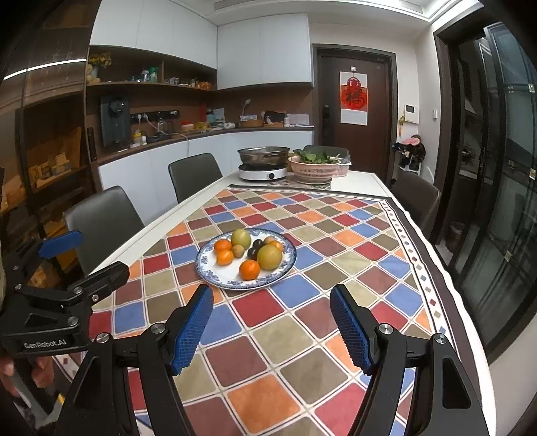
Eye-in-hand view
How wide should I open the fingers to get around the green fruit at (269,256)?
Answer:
4.7 cm
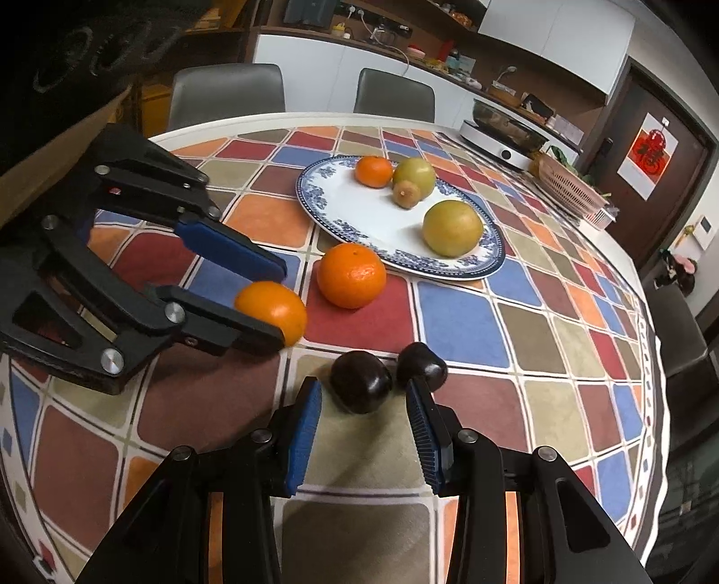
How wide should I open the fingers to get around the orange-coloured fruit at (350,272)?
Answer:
3.8 cm
